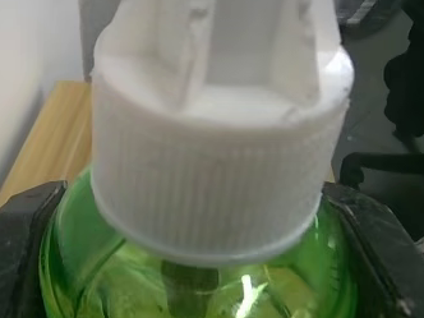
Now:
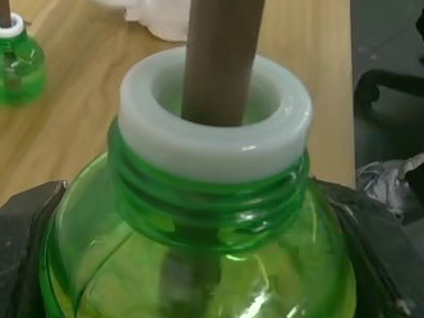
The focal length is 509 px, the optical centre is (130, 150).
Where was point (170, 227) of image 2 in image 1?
moved
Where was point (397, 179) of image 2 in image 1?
hidden
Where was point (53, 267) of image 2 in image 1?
on the gripper
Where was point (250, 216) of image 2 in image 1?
moved
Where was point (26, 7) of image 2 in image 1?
hidden
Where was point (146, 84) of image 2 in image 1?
moved
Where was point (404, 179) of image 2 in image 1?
hidden
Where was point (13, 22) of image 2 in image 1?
hidden
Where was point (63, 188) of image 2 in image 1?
on the gripper
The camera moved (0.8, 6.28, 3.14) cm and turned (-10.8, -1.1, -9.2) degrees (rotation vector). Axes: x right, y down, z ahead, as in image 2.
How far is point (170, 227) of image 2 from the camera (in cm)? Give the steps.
In image 1: it moved, so can't triangulate
Depth ~ 6.1 cm
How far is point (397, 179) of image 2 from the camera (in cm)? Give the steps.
In image 1: hidden, so can't triangulate
Depth ~ 79.7 cm
